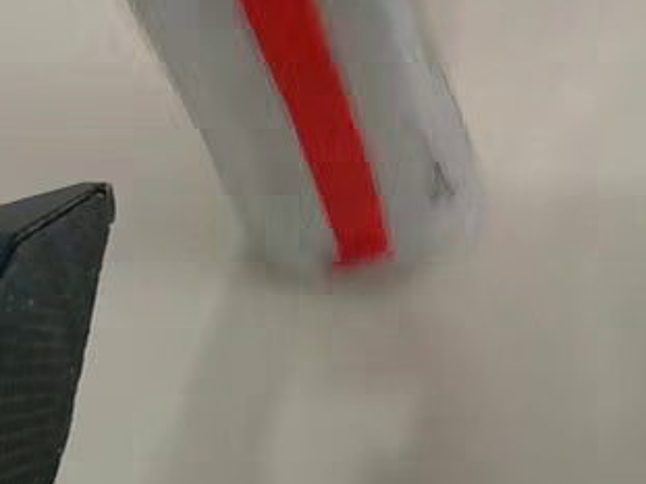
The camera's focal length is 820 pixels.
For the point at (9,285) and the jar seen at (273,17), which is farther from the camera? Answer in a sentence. The jar seen at (273,17), it's more distant.
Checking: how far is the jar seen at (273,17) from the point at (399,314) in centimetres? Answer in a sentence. They're about 6.5 cm apart.
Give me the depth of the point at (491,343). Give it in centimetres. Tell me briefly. 14.9 cm, roughly.
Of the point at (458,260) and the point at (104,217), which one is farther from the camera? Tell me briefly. Farther: the point at (458,260)
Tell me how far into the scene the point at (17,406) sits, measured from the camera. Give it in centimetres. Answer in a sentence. The depth is 7.3 cm.
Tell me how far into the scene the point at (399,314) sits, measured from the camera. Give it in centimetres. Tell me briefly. About 15.8 cm.
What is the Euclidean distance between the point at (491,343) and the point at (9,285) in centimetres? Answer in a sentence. That's roughly 9.7 cm.
